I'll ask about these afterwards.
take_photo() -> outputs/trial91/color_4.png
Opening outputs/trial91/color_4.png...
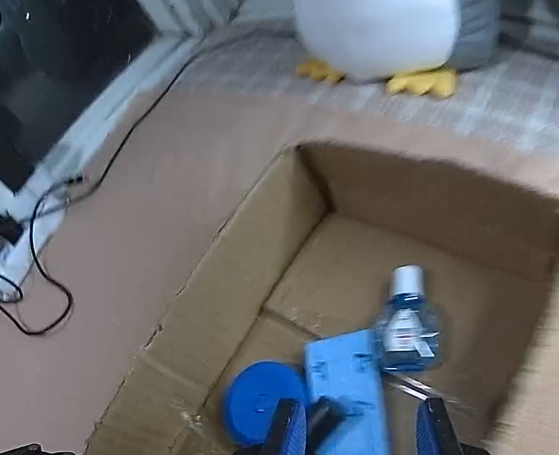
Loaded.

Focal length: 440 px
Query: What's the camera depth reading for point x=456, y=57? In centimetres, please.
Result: ~31.6 centimetres
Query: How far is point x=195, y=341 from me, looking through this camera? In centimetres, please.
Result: ~24.4 centimetres
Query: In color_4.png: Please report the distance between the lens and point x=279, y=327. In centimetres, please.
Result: ~26.1 centimetres
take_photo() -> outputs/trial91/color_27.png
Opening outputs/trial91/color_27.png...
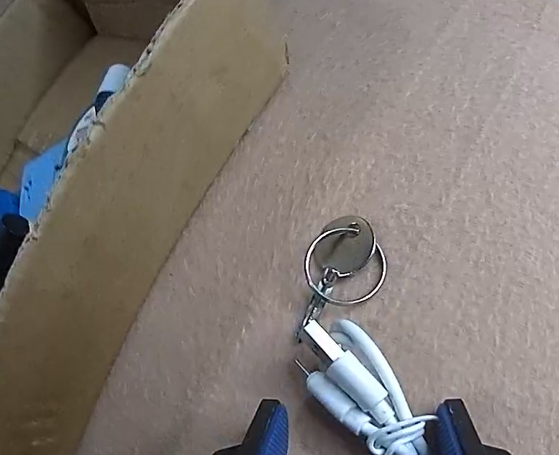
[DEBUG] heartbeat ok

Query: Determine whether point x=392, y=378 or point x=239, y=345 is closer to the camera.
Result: Point x=392, y=378
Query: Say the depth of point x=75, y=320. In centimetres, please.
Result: ~12.5 centimetres
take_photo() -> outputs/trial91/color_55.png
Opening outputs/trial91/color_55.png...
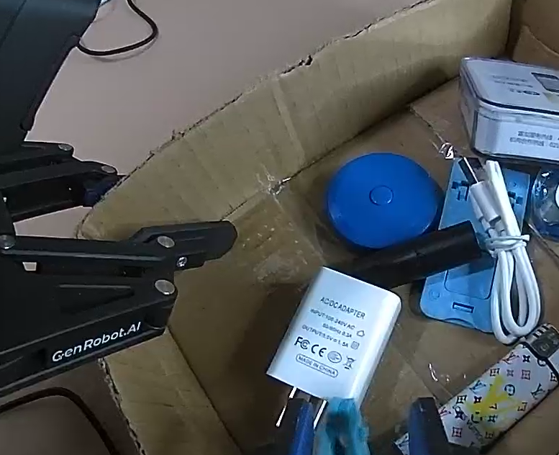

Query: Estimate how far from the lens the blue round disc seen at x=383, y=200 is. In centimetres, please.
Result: ~19.0 centimetres
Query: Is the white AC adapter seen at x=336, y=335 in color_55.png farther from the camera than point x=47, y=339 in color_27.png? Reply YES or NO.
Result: YES
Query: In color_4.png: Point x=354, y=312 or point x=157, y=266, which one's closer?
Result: Point x=354, y=312
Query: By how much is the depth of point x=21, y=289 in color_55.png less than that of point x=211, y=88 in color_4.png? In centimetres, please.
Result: 37.9 centimetres
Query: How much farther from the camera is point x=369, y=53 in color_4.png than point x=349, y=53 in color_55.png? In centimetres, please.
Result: 14.7 centimetres
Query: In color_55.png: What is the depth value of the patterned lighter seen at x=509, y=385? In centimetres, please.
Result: ~14.2 centimetres
